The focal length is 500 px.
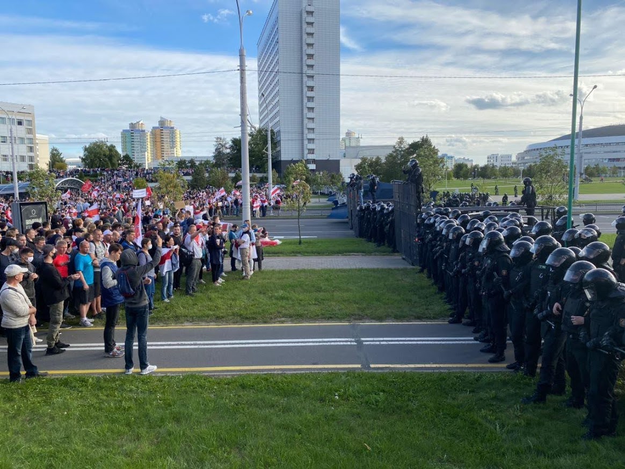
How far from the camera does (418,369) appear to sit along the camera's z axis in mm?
7331

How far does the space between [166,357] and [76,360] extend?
1446mm

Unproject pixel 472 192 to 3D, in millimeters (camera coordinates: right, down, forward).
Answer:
(12434, -3250, 38399)

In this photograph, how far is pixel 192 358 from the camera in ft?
26.4

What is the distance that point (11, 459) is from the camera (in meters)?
4.76

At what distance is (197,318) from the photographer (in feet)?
34.4

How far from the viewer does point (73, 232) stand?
529 inches

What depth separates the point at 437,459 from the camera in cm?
477

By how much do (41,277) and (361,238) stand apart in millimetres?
18212

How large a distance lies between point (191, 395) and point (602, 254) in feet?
17.9

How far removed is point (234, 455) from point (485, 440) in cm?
256

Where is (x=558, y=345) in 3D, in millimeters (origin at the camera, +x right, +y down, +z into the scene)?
(2995, 1355, 6034)

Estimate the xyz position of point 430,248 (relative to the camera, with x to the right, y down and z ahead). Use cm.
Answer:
(317, 37, 1330)

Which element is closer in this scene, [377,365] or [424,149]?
[377,365]

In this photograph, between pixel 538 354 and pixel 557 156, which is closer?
pixel 538 354

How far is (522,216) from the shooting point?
1472 centimetres

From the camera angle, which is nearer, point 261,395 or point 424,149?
point 261,395

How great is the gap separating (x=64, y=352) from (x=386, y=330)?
18.8 ft

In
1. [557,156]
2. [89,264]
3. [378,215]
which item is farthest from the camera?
[557,156]

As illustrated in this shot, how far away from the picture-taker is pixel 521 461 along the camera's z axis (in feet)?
15.4

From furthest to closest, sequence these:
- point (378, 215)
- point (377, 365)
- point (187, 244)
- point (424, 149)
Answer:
point (424, 149) > point (378, 215) > point (187, 244) > point (377, 365)

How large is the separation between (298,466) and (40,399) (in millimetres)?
3719

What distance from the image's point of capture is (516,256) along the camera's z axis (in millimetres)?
7248
